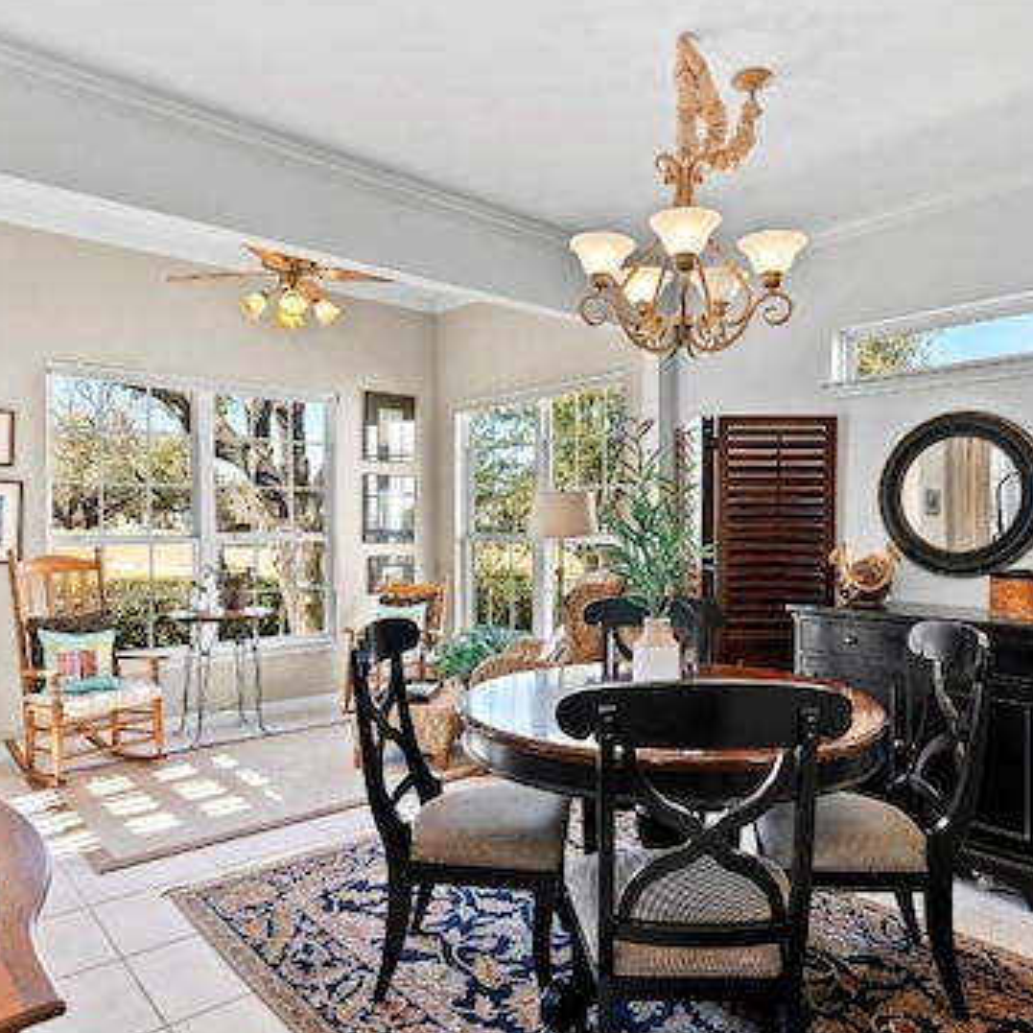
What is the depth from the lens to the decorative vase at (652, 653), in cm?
260.9
